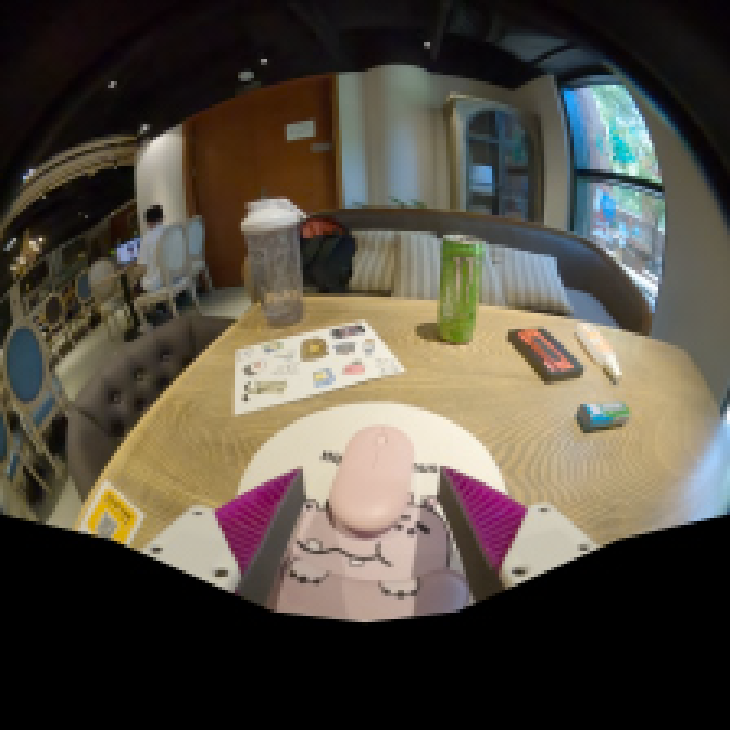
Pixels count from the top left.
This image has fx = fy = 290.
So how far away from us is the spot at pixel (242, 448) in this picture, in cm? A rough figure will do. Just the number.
27
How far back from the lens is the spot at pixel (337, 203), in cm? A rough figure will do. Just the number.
257
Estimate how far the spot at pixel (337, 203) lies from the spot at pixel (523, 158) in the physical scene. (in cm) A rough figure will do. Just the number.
195
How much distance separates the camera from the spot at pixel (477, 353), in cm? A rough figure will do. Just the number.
39
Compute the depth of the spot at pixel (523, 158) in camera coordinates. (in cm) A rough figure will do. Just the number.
180
